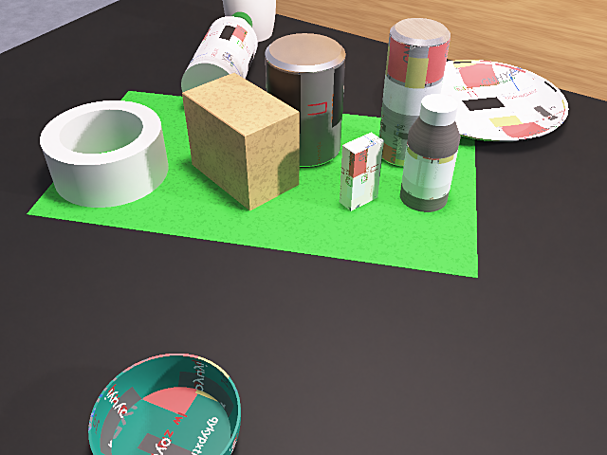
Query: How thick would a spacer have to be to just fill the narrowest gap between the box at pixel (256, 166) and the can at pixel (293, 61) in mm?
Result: 7 mm
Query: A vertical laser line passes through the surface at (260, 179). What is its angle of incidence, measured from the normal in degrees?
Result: 90°
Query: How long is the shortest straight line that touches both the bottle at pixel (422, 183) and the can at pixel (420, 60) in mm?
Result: 21 mm
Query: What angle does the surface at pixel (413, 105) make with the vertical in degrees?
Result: 0°
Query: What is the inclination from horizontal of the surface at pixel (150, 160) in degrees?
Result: 90°
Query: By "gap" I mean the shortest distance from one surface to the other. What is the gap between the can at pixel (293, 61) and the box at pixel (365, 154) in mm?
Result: 52 mm
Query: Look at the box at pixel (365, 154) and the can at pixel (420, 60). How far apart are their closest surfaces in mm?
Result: 45 mm
